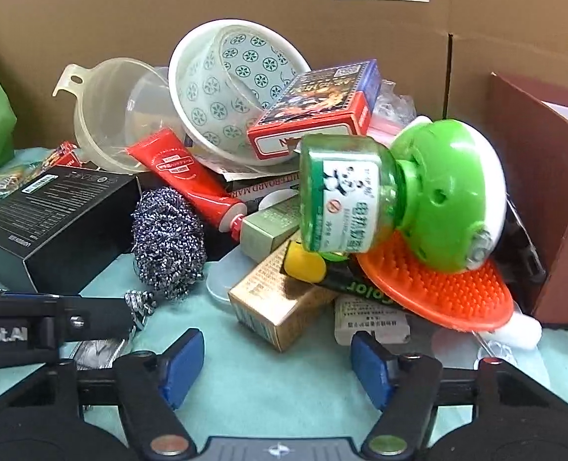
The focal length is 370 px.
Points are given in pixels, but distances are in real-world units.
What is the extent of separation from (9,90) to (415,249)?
582 mm

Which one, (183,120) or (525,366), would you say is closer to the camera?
(525,366)

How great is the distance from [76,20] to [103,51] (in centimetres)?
6.1

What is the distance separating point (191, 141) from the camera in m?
0.257

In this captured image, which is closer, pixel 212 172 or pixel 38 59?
pixel 212 172

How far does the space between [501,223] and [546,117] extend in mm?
103

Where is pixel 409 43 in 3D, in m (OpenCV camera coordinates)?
(0.108, -0.161, 0.279)

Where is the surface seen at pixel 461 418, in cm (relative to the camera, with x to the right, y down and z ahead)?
(6.9, 7.2, 11.9)

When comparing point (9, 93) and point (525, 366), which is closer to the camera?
point (525, 366)

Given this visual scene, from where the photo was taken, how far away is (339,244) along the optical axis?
0.133 metres

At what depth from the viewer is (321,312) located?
18.8 centimetres

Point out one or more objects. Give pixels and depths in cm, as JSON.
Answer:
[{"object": "gold box", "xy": [279, 298], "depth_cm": 16.6}, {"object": "green mosquito-liquid bottle", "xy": [398, 196], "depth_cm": 13.1}, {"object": "orange brush", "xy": [443, 285], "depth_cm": 14.5}]

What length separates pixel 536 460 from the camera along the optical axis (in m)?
0.043

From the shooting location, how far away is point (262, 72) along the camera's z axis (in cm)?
26.5

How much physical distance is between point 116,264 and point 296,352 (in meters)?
0.137

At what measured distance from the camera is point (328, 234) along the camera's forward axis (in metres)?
0.130

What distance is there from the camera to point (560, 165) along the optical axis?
0.149 meters

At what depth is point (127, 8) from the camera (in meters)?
0.319
